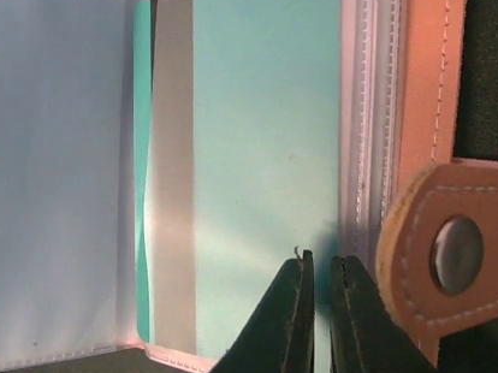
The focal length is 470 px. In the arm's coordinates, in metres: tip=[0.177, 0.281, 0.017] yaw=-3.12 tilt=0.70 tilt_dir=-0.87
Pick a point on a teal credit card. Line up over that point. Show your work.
Teal credit card: pixel (260, 88)
Going straight down, the gripper lands at: (321, 283)
Error right in the picture ≈ -0.012 m
Error up in the picture ≈ 0.040 m
Picture right, in the arm's axes = (cos(yaw), sin(yaw)) = (cos(-3.12), sin(-3.12)) = (-1.000, -0.022)
Picture up, in the arm's axes = (-sin(yaw), cos(yaw)) = (0.022, -1.000)
Move = error right × picture right + error up × picture up = -0.012 × (-1.000, -0.022) + 0.040 × (0.022, -1.000) = (0.013, -0.040) m
Target = tip + move = (0.177, 0.281) + (0.013, -0.040) = (0.190, 0.241) m
Length of the move = √(0.013² + (-0.040)²) = 0.042 m
Lined up to begin with (within 0.02 m)? 0.042 ≥ 0.02, so no
